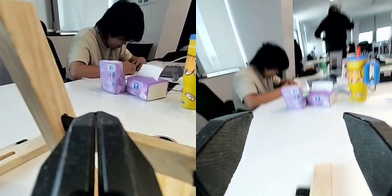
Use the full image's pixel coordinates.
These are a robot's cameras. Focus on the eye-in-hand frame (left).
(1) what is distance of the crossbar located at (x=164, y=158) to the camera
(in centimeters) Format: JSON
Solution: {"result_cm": 11.3}
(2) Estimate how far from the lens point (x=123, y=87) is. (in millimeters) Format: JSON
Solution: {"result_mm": 704}
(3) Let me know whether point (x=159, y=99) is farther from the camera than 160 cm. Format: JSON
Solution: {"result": false}
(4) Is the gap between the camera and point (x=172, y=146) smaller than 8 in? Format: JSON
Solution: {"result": true}
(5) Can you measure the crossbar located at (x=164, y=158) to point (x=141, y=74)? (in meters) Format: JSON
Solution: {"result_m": 0.602}
